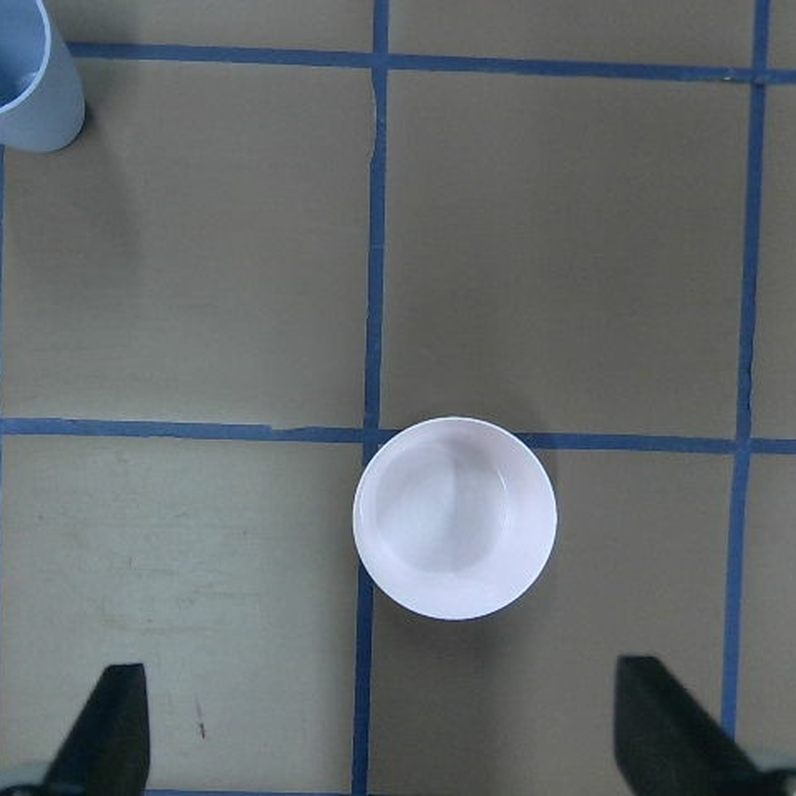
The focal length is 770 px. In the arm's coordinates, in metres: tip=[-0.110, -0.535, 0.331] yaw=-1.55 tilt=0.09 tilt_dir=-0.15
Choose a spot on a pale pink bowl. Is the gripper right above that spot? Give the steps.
Pale pink bowl: at (455, 519)
Where the gripper would land: (332, 477)
Gap right in the picture ≈ 0.078 m
Gap up in the picture ≈ -0.029 m
Picture right, in the arm's axes = (cos(yaw), sin(yaw)) = (cos(-1.55), sin(-1.55)) = (0.021, -1.000)
Picture up, in the arm's axes = (-sin(yaw), cos(yaw)) = (1.000, 0.021)
Move = gap right × picture right + gap up × picture up = 0.078 × (0.021, -1.000) + (-0.029) × (1.000, 0.021) = (-0.027, -0.079) m
New position = tip + move = (-0.110, -0.535) + (-0.027, -0.079) = (-0.137, -0.614) m
Length of the move = √((-0.027)² + (-0.079)²) = 0.083 m
Lined up (within 0.02 m)? 0.083 ≥ 0.02, so no
